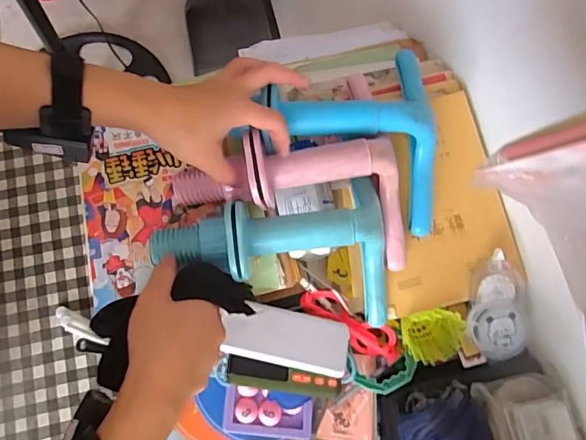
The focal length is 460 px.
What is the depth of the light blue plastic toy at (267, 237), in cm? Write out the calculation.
Edge pixels: (151, 262), (382, 218)
True size ~ 22.2 cm
Size in pixels = sqrt((382 - 151)**2 + (262 - 218)**2) = 235 px
Distance from the camera = focal length * true size / size in pixels = 460 * 22.2 / 235 = 43.5 cm
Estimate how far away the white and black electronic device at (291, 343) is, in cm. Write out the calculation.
Edge pixels: (222, 343), (347, 362)
True size ~ 12.5 cm
Size in pixels = sqrt((347 - 222)**2 + (362 - 343)**2) = 126 px
Distance from the camera = focal length * true size / size in pixels = 460 * 12.5 / 126 = 45.6 cm
